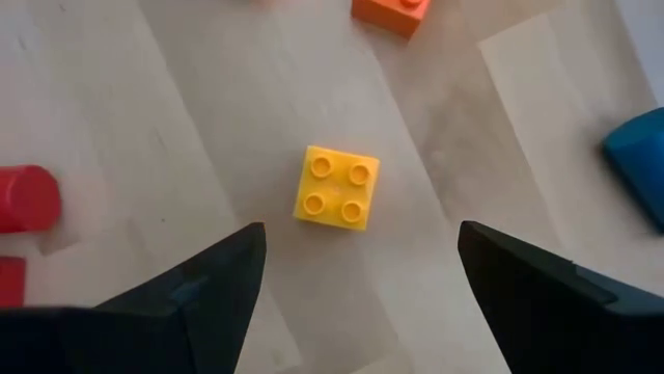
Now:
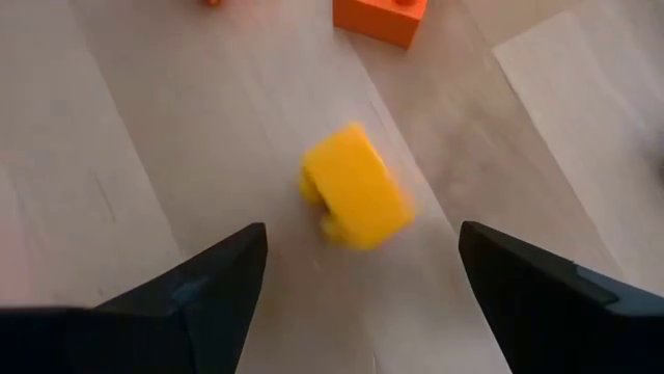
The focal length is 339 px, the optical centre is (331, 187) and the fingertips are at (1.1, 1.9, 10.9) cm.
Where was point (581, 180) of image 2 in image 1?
[536, 156]
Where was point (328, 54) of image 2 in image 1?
[344, 39]
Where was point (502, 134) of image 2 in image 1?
[478, 114]
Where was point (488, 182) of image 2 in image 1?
[462, 152]
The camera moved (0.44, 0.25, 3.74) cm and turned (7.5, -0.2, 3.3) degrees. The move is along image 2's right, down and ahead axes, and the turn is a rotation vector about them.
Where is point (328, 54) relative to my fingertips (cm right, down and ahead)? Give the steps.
Match in image 1: (344, 39)
Lens distortion: small
Corrected for the turn = (344, 39) rotated by (-7.5, 0.2, -3.3) degrees = (338, 89)
Disparity in y = 89 − 54 = 35 px
Pixels from centre = 89 − 187 = -98 px
Depth = (focal length × move down − pixels from centre × move ahead) ÷ disparity = (339 × 0.25 − (-98) × 3.74) ÷ 35 = (84.75 − (-366.52)) ÷ 35 = 451.27 ÷ 35 = 12.9 cm
Right of the camera = (x − centre x) × depth ÷ focal length = (328 − 331) × 12.9 ÷ 339 = -0.1 cm
Down from the camera = (y − centre y) × depth ÷ focal length = (54 − 187) × 12.9 ÷ 339 = -5.1 cm
From the fingertips = (right, down, depth) − fingertips = (-0.1, -5.1, 12.9) − (1.1, 1.9, 10.9) = (-1.2, -7.0, 2.0) cm
Between the fingers? no
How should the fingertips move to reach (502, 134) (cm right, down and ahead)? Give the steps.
Match in image 1: (478, 114)
Lens distortion: small
Corrected for the turn = (478, 114) rotated by (-7.5, 0.2, -3.3) degrees = (473, 151)
Disparity in x = 473 − 502 = -29 px
Pixels from centre = 473 − 331 = 142 px
Depth = (focal length × move right − pixels from centre × move ahead) ÷ disparity = (339 × 0.44 − 142 × 3.74) ÷ (-29) = (149.16 − 531.08) ÷ (-29) = -381.92 ÷ (-29) = 13.2 cm
Right of the camera = (x − centre x) × depth ÷ focal length = (502 − 331) × 13.2 ÷ 339 = 6.7 cm
Down from the camera = (y − centre y) × depth ÷ focal length = (134 − 187) × 13.2 ÷ 339 = -2.1 cm
From the fingertips = (right, down, depth) − fingertips = (6.7, -2.1, 13.2) − (1.1, 1.9, 10.9) = (5.6, -4.0, 2.3) cm
Between the fingers? no
